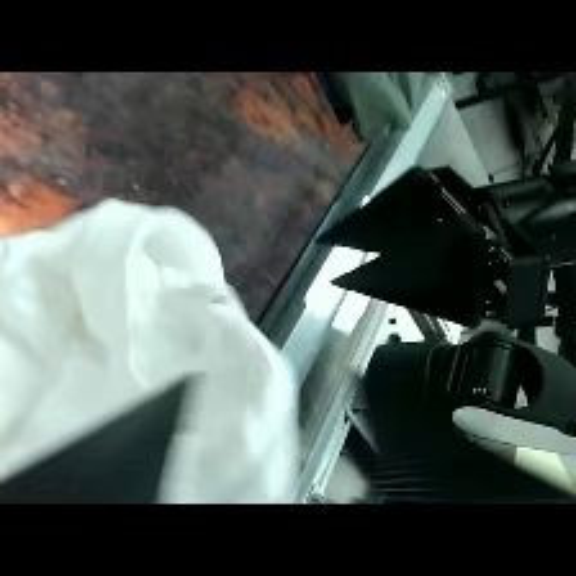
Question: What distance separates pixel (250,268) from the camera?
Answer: 0.59 metres

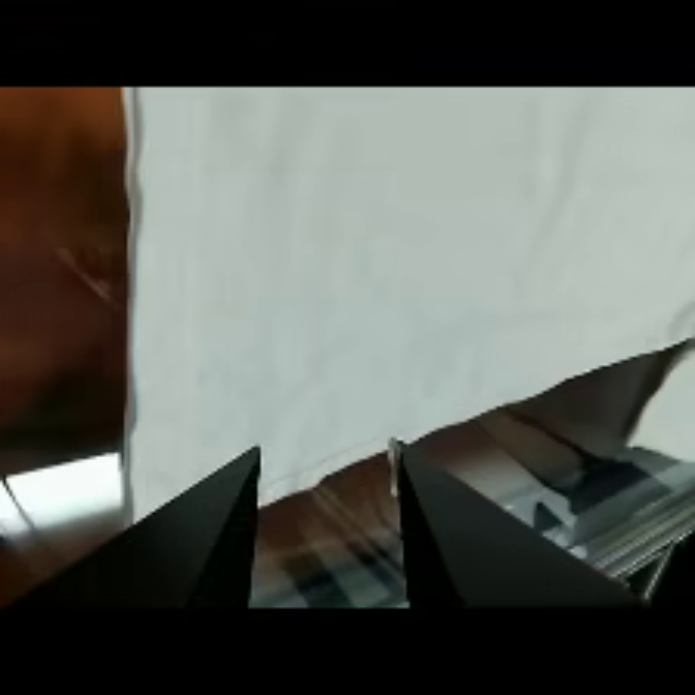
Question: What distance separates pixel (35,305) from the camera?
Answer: 0.23 metres

